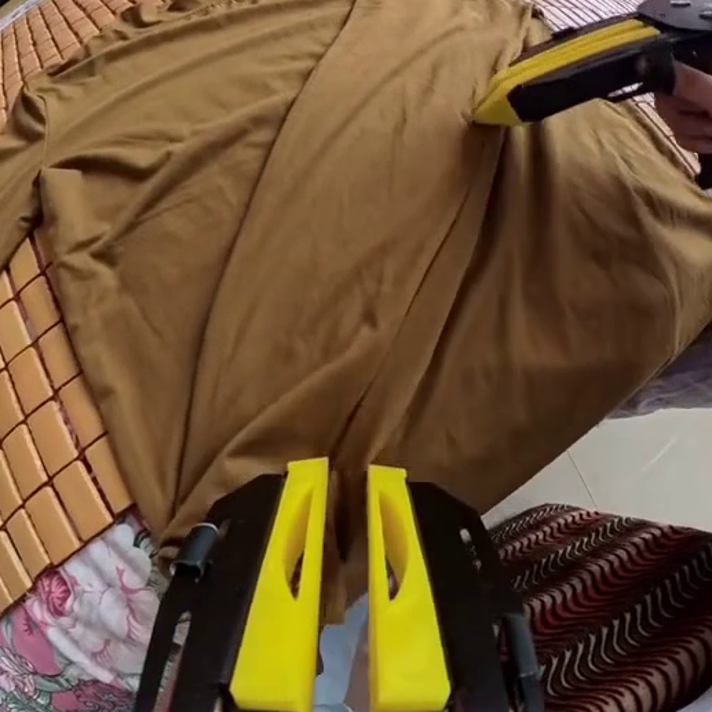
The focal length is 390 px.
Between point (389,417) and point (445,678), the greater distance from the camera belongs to point (389,417).
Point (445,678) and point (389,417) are 14.3 centimetres apart.
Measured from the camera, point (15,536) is 15.8 centimetres away.
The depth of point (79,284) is 20.1 centimetres.
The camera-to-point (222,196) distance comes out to 22.2 centimetres.
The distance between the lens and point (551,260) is 21.6 centimetres.
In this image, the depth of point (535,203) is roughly 22.7 centimetres.
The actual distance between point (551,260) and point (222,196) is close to 19.5 centimetres.
